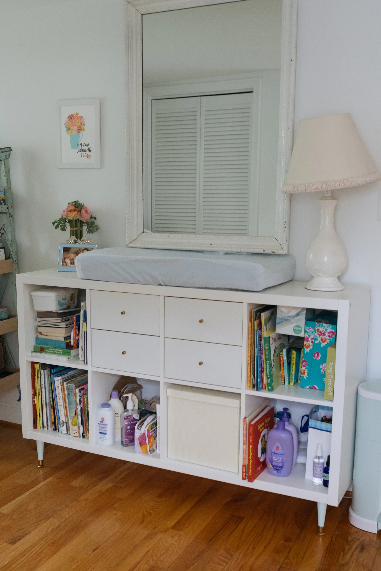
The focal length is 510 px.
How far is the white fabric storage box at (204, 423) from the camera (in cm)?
183.4
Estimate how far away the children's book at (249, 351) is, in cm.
172.3
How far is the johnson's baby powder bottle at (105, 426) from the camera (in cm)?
202.5
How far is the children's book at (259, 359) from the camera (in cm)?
173.1
